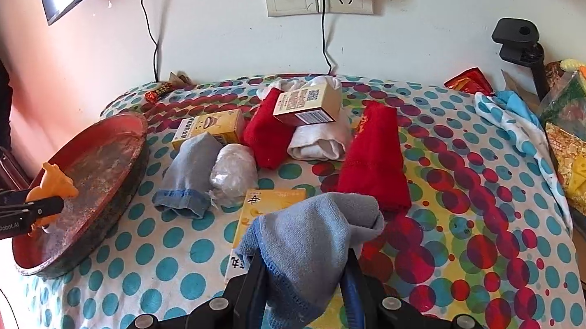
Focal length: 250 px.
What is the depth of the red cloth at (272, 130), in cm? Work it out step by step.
True span ≈ 4.8 cm
Endpoints: (252, 118), (290, 141)
Apparent span = √((290 - 252)² + (141 - 118)²) = 44 px
Depth = focal length × true span / apparent span = 250 × 4.8 / 44 = 27.3 cm
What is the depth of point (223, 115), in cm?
29.9
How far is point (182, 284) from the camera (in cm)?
18.9
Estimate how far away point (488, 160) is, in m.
0.247
